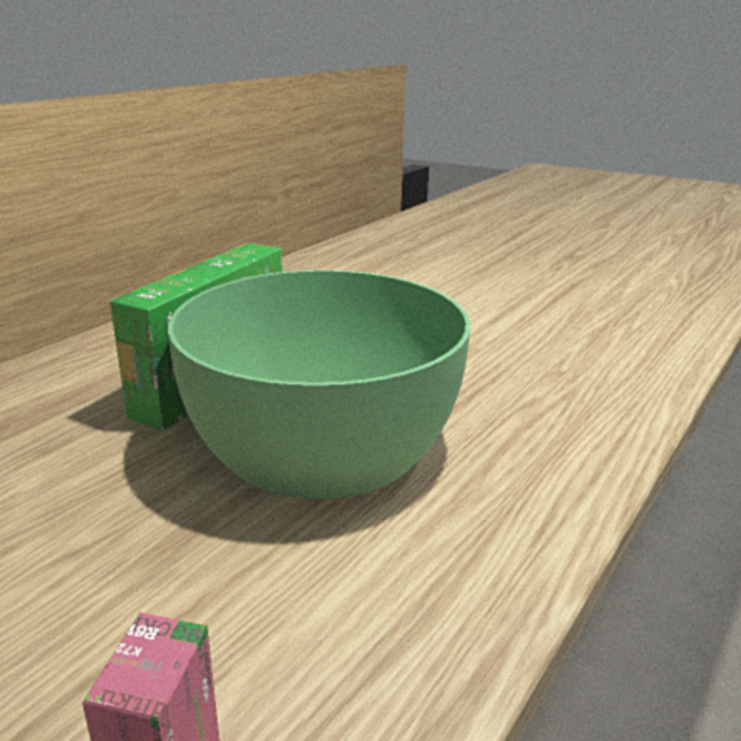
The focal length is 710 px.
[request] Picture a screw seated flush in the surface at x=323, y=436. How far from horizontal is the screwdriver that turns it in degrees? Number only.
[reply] 7
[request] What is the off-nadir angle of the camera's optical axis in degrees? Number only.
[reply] 64
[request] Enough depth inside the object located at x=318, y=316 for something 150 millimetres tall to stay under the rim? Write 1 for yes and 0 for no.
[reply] 0
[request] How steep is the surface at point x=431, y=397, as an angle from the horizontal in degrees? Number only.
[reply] 86
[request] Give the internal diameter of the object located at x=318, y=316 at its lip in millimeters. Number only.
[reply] 196
